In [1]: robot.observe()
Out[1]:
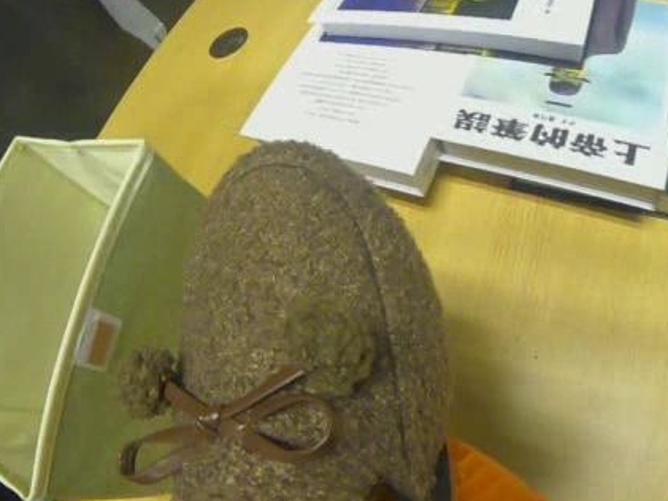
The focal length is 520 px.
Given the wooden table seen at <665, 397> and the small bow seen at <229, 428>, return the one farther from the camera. The wooden table.
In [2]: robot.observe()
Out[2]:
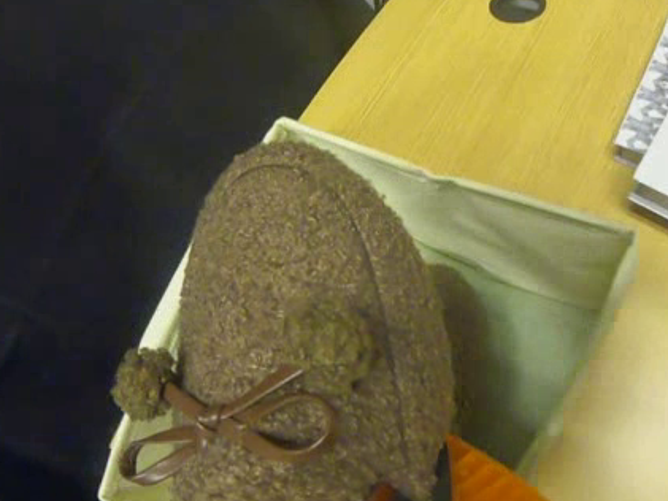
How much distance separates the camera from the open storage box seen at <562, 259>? 25.0 centimeters.
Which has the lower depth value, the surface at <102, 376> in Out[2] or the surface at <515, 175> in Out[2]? The surface at <515, 175> in Out[2].
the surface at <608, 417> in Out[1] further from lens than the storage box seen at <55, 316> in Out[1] No.
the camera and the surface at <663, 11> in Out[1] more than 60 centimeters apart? No.
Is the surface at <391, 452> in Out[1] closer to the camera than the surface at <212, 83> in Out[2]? Yes.
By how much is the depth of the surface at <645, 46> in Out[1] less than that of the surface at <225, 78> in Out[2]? 51.5 centimeters.
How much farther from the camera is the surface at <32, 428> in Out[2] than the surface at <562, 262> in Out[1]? 52.4 centimeters.
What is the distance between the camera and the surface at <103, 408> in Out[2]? 100.2 centimeters.
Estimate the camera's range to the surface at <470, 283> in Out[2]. 37.7 centimeters.
